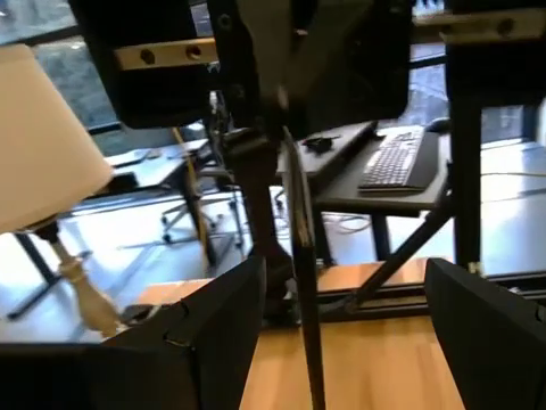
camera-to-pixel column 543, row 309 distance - 6.6 cm
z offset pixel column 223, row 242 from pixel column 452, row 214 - 226.9 cm
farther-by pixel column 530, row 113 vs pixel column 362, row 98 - 293.2 cm
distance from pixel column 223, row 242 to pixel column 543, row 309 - 280.2 cm
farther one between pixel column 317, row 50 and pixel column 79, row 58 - pixel column 79, row 58
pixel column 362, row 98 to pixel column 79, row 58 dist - 401.1 cm
